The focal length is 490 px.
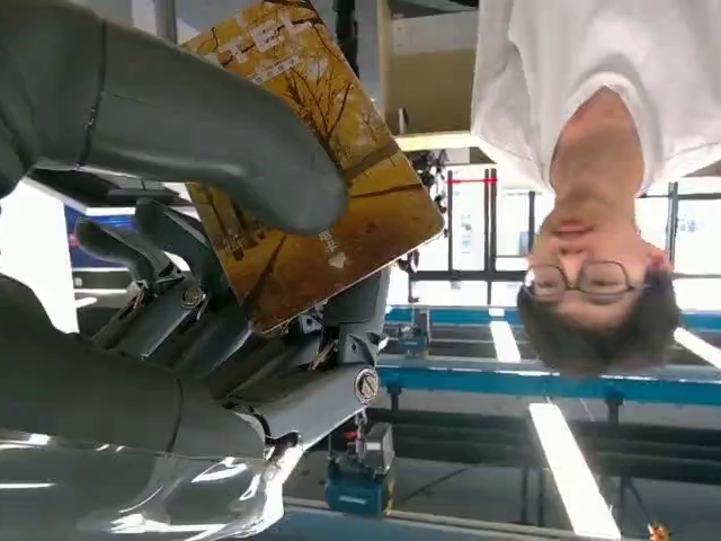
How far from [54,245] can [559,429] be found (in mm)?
3760

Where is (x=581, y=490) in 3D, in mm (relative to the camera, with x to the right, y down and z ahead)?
(1160, 1159, 2597)

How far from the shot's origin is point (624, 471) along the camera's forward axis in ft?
10.55

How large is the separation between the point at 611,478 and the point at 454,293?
488.9cm

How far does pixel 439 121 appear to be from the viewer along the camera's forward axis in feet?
8.09

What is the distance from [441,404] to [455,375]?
1.315 feet

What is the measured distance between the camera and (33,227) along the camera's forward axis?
325.3 cm

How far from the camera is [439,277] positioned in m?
8.03

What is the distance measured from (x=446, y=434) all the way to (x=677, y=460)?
148.6cm

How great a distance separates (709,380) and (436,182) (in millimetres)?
2798

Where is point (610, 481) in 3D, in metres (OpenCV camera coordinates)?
(1.642, 1.396, 3.268)

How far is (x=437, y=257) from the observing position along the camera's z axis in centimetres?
802.3

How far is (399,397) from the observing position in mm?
4716

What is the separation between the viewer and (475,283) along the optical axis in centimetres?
794.1

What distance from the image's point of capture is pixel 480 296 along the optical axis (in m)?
7.98

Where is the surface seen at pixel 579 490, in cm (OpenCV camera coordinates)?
(114.9, 116.0, 259.8)

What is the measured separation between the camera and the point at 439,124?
8.082 ft
